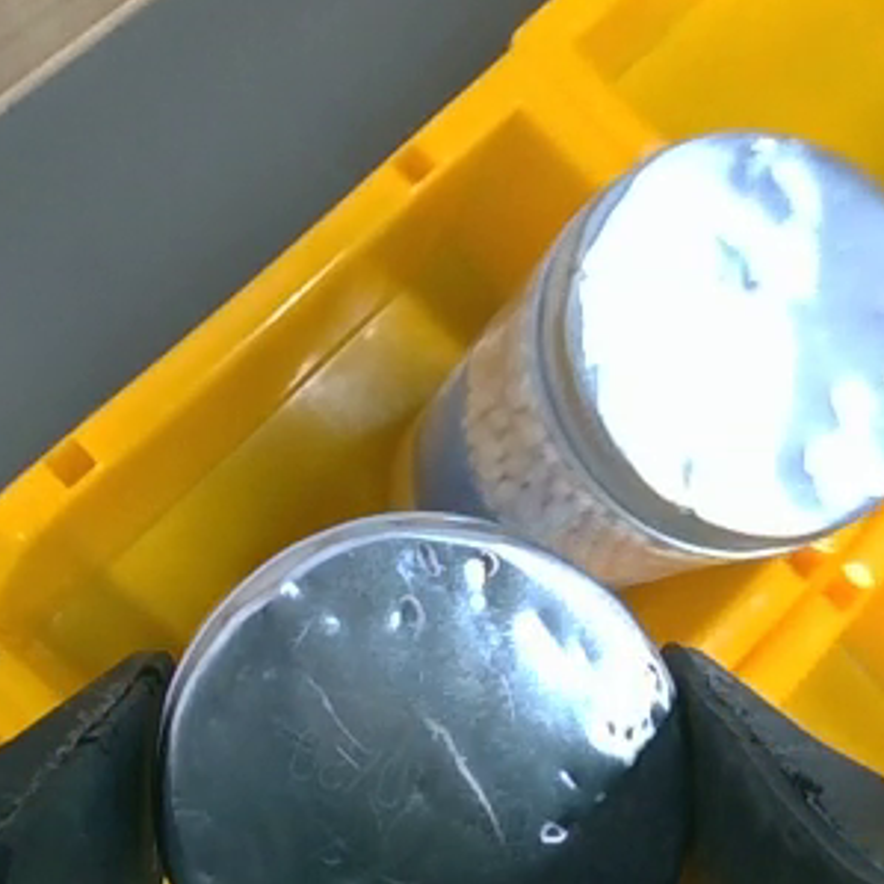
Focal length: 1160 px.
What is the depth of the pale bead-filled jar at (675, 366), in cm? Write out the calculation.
True size ~ 5.4 cm
Edge pixels: (545, 264), (863, 514)
Apparent size = sqrt((863 - 545)**2 + (514 - 264)**2) = 405 px
Distance from the camera = focal length * true size / apparent size = 1160 * 5.4 / 405 = 15.5 cm
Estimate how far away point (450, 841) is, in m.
0.12
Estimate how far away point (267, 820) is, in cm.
11.5
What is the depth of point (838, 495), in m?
0.15
